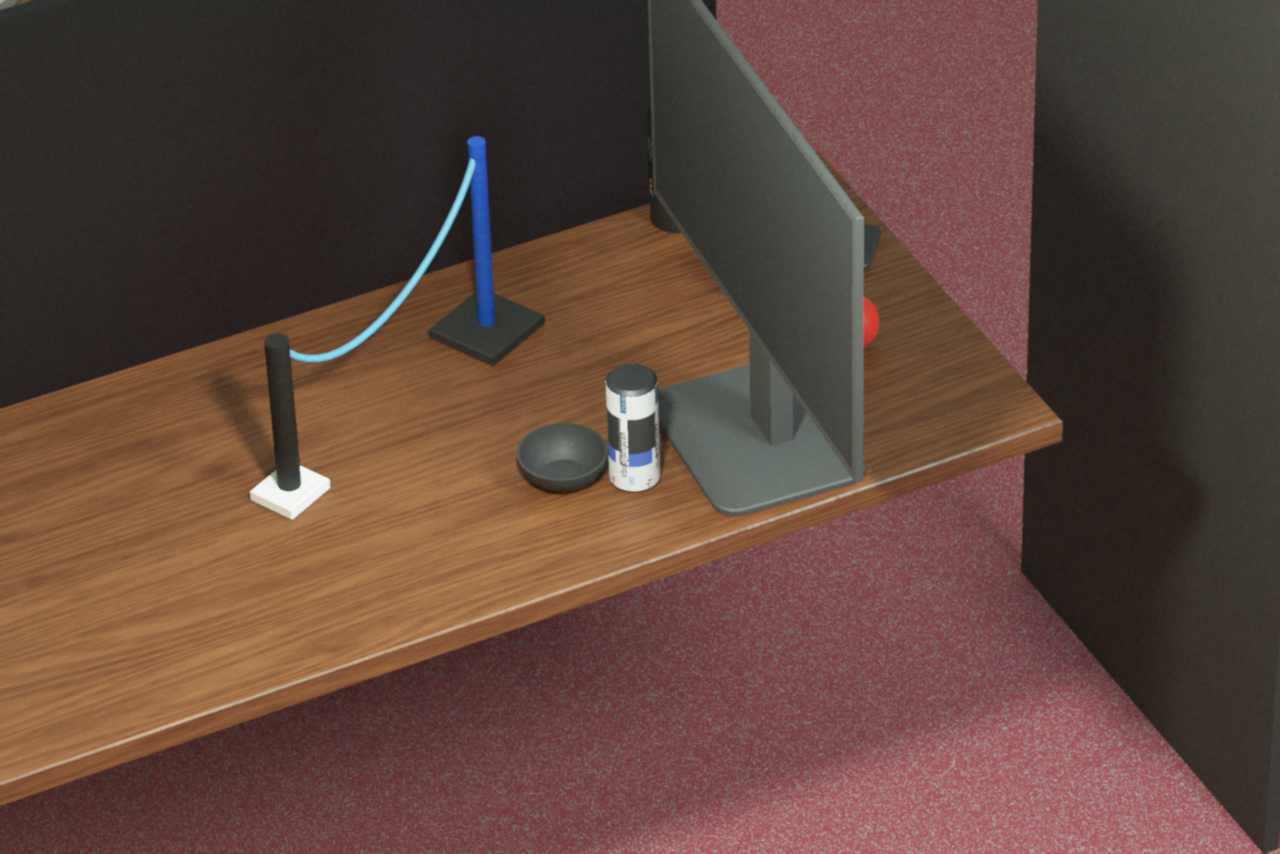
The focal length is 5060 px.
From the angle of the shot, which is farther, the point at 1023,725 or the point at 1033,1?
the point at 1033,1

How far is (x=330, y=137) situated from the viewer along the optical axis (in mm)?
5720

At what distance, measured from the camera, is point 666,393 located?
210.36 inches

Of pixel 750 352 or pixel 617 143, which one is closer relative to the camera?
pixel 750 352

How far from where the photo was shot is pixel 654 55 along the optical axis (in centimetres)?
526.6

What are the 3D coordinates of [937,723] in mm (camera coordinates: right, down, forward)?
(356, 355, 6056)

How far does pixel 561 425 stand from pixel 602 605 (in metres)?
0.994

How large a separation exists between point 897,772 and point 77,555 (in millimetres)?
1230

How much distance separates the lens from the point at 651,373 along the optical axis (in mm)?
5171

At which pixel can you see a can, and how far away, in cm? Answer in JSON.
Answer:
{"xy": [633, 427], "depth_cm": 517.5}

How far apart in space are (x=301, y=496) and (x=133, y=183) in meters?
0.576

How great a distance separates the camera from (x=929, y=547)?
6307 millimetres

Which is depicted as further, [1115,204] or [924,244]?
[924,244]

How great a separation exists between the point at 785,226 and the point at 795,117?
2030 millimetres

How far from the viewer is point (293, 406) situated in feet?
16.941

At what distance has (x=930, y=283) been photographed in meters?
5.495

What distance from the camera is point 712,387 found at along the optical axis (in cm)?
534.9

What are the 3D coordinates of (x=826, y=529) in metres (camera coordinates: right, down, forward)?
(0.233, 0.128, 6.339)
